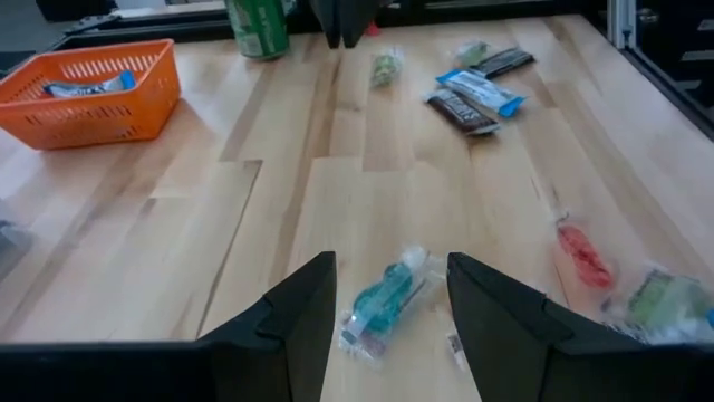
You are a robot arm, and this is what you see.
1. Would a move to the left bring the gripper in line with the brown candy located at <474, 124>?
nope
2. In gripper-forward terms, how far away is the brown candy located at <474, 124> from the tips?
approximately 21.6 centimeters
